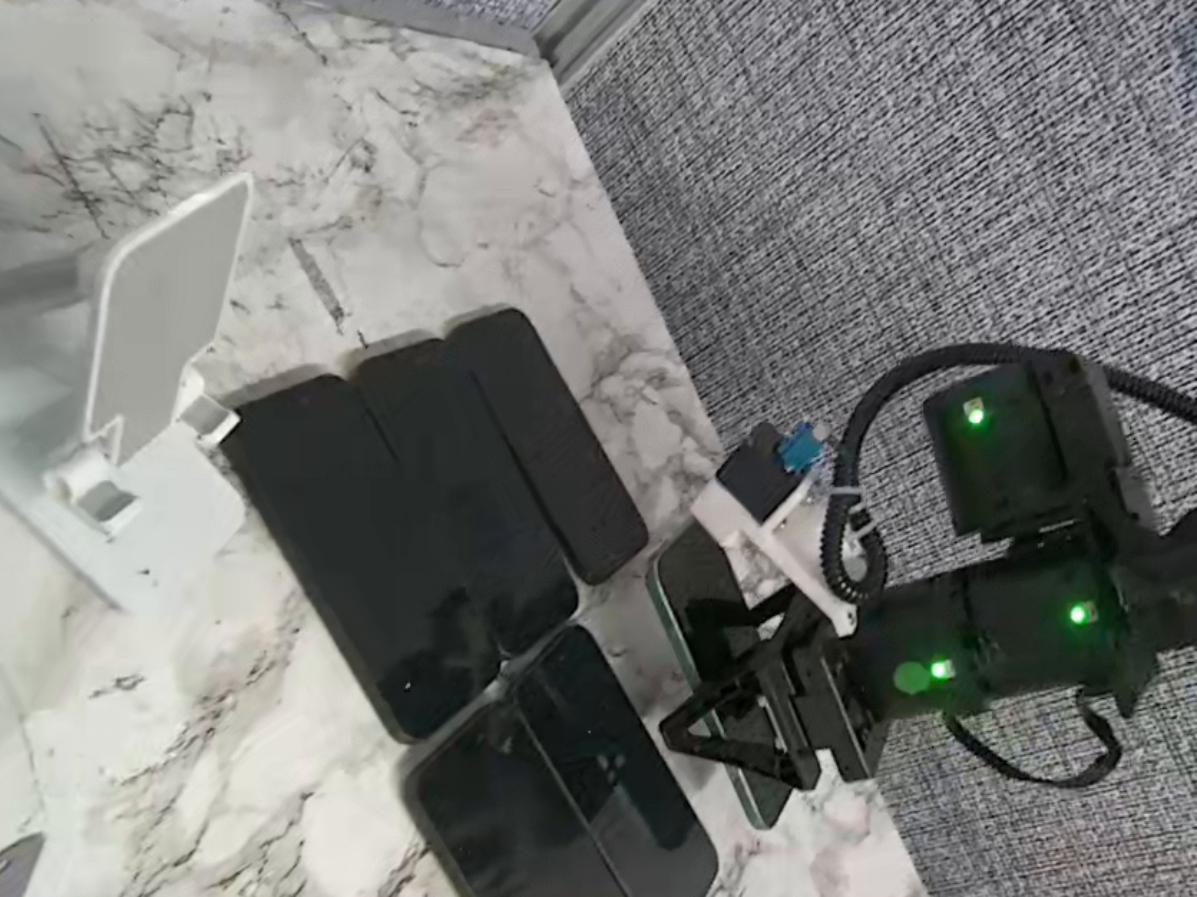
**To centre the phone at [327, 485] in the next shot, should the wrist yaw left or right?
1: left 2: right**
1

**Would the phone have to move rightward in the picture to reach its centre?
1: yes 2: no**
1

